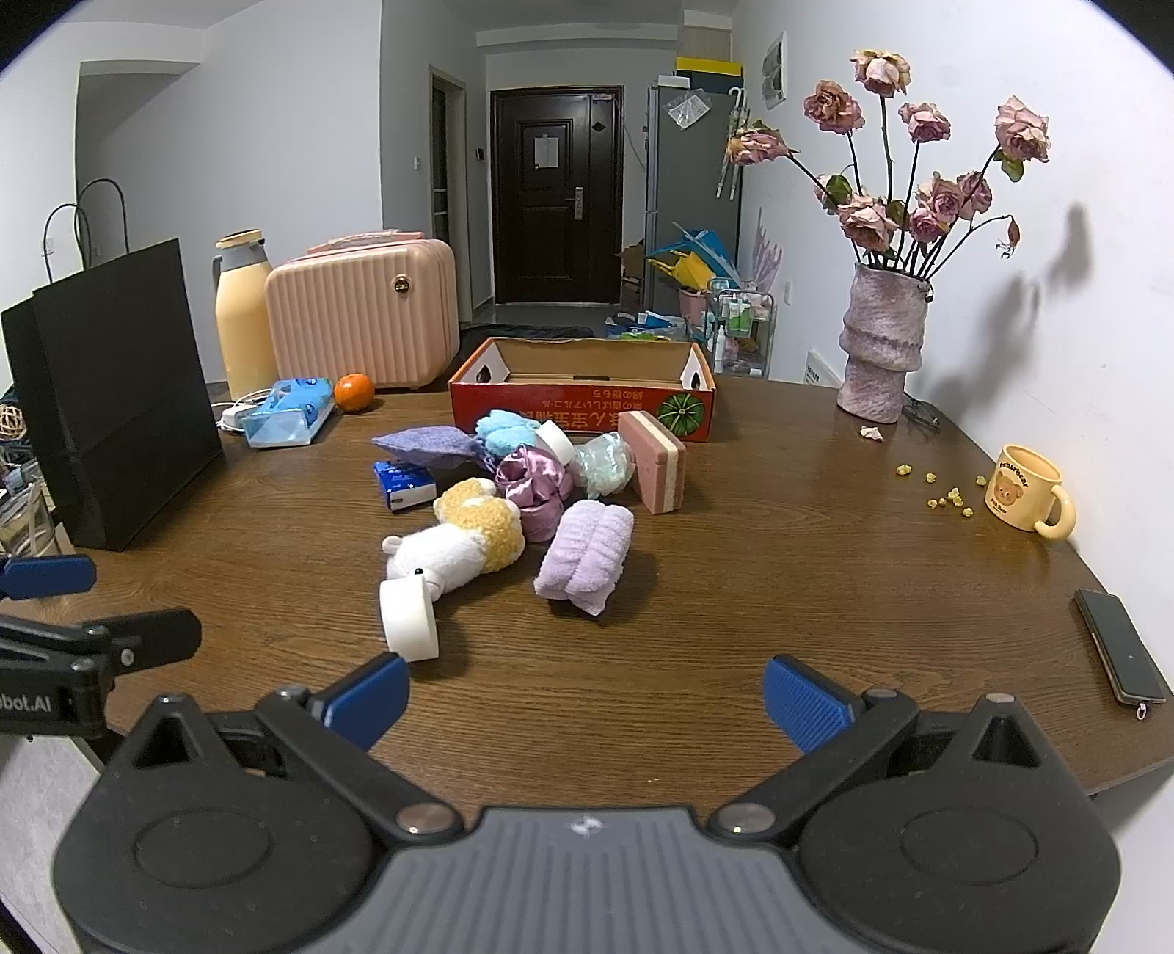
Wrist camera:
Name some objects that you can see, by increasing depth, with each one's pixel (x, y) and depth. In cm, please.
1. white tape roll: [406, 609], 34.9 cm
2. purple rolled towel: [582, 564], 40.1 cm
3. plush toy: [478, 531], 43.1 cm
4. yellow mug: [1023, 488], 50.6 cm
5. white tape roll: [549, 437], 52.6 cm
6. blue small box: [403, 486], 53.6 cm
7. red cardboard box: [580, 385], 64.8 cm
8. blue small box: [294, 411], 65.6 cm
9. purple ceramic vase: [882, 336], 68.7 cm
10. yellow thermos jug: [241, 268], 73.5 cm
11. pink suitcase: [381, 306], 74.7 cm
12. orange fruit: [351, 392], 75.1 cm

